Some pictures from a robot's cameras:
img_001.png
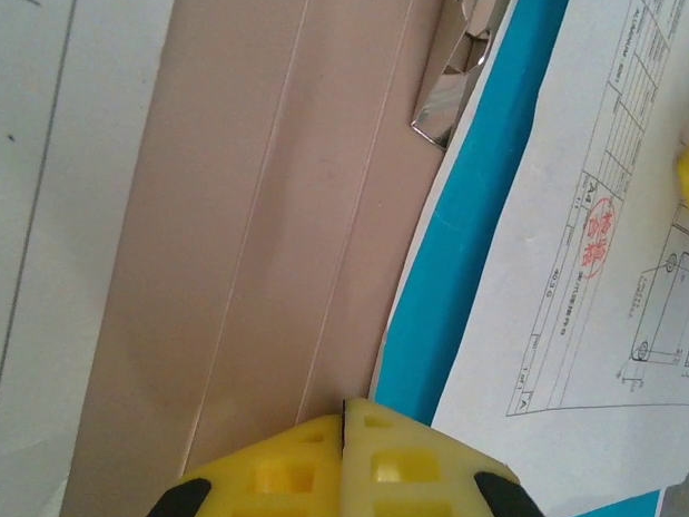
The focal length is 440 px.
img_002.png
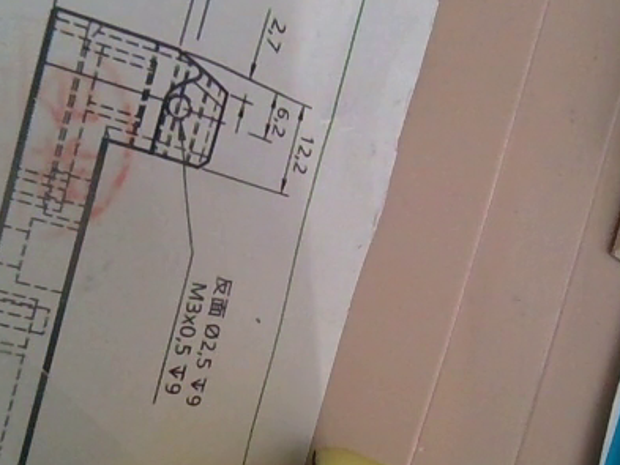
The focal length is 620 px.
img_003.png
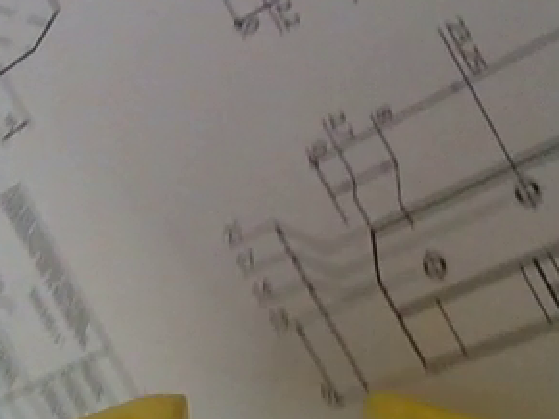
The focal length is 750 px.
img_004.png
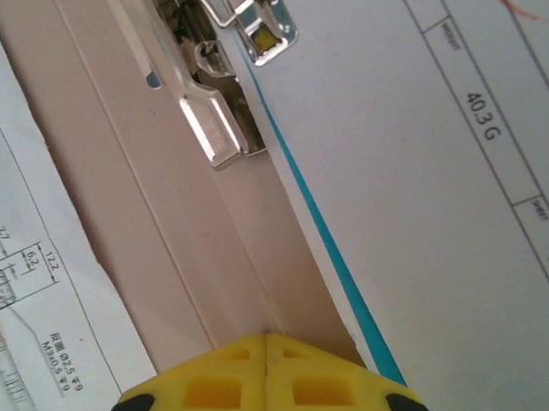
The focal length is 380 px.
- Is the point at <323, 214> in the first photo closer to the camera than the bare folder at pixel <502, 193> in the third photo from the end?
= Yes
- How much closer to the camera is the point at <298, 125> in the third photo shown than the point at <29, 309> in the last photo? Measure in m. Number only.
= 0.020
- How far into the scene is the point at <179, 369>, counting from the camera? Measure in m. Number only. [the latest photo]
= 0.072
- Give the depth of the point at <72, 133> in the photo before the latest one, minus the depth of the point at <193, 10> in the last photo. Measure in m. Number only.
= 0.028
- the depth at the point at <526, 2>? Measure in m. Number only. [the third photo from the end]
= 0.102
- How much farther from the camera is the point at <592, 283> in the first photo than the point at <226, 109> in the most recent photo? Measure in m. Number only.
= 0.063
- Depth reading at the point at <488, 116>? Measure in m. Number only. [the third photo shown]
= 0.087
